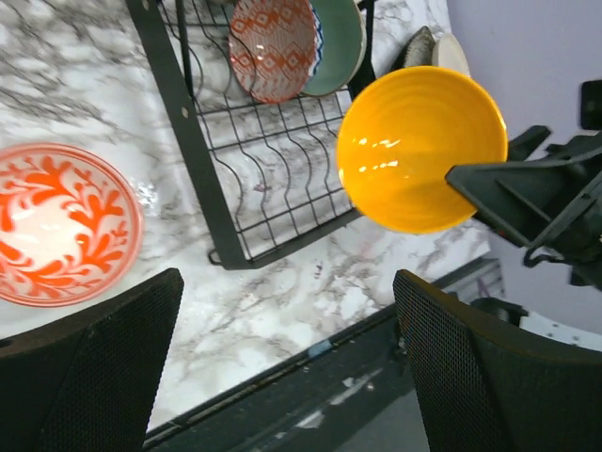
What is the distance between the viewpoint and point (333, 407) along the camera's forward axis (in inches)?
18.97

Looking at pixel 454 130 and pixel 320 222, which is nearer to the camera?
pixel 454 130

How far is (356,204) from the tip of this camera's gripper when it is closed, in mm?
155

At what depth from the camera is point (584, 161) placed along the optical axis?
0.826 ft

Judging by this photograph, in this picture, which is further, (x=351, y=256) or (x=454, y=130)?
(x=351, y=256)

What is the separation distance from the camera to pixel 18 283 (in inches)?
10.01

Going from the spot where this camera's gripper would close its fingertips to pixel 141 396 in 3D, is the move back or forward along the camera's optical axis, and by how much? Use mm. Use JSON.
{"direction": "back", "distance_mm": 39}

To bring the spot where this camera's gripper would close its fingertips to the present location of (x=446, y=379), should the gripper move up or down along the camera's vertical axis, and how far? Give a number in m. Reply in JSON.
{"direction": "down", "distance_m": 0.019}

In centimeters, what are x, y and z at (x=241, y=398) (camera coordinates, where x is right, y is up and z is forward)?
(-6.8, -18.3, 40.0)

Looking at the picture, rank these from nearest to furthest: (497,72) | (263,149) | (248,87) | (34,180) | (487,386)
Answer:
(487,386) → (34,180) → (248,87) → (263,149) → (497,72)

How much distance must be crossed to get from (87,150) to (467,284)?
68.8cm

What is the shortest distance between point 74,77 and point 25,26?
0.156 ft

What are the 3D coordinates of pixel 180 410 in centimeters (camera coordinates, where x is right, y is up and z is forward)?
(-12.1, -17.5, 35.7)

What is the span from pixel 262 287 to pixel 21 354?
367mm

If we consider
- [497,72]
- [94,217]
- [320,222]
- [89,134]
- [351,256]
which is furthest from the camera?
[497,72]

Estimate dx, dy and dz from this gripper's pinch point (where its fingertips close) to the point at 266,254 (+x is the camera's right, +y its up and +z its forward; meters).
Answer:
(-0.034, -0.007, 0.252)

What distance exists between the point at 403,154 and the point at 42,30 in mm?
324

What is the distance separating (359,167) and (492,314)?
0.370m

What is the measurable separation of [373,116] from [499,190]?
10.9 centimetres

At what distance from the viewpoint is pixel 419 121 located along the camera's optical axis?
0.303 metres

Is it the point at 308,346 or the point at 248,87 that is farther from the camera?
the point at 308,346

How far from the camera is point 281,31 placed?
0.414 metres

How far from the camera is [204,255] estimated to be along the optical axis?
38.6 cm

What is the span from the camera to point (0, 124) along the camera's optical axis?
28.5 centimetres

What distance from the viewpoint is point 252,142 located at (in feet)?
1.437

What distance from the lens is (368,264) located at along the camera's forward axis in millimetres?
554

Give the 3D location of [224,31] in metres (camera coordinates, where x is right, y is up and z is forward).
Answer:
(-0.092, 0.231, 0.424)
